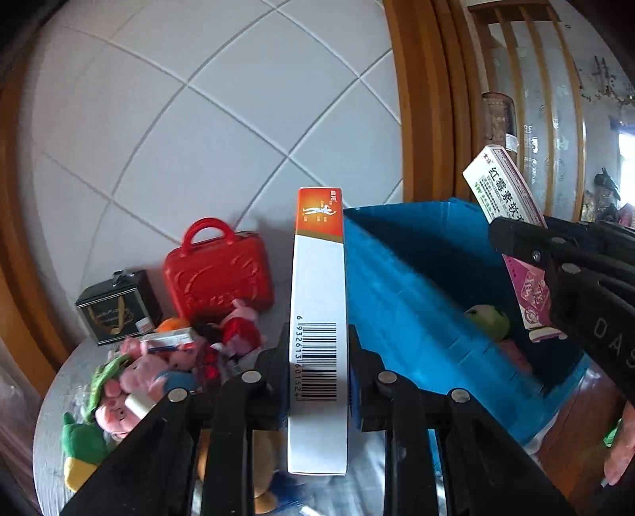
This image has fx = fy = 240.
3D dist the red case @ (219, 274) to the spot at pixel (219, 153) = 36.5 centimetres
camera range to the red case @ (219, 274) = 60.8 centimetres
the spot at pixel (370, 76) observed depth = 69.6 centimetres
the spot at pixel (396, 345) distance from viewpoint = 28.8 centimetres
